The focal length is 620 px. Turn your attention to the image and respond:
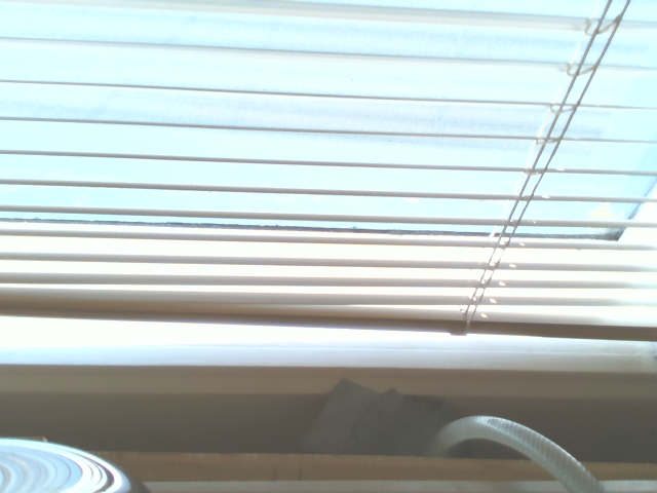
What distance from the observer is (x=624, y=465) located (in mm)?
348

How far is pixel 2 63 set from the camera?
0.35 m

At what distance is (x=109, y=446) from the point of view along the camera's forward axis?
1.529ft

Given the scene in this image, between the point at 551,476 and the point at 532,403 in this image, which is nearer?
the point at 551,476

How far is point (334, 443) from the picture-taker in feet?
1.54

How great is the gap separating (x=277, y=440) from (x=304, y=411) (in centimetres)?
3.4

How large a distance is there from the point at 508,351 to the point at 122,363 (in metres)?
0.28

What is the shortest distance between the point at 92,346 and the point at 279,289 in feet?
0.46

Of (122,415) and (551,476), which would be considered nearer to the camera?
(551,476)

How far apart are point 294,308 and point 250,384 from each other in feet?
0.25

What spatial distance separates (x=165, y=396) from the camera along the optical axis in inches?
17.63

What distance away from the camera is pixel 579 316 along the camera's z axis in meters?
0.44

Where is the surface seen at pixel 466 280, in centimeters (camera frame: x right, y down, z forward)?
(9.4, 2.8, 42.8)

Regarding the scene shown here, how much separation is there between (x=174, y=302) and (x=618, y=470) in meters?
0.28

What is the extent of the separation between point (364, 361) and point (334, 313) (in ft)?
0.19

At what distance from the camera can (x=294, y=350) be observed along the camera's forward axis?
451 mm

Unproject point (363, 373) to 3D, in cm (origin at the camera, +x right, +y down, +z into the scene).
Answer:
(2.5, 9.7, 45.6)

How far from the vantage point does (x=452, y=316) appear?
427mm

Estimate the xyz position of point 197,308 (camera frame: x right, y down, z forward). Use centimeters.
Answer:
(-8.5, 4.4, 40.3)

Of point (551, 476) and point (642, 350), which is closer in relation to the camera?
point (551, 476)

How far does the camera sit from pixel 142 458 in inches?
12.94
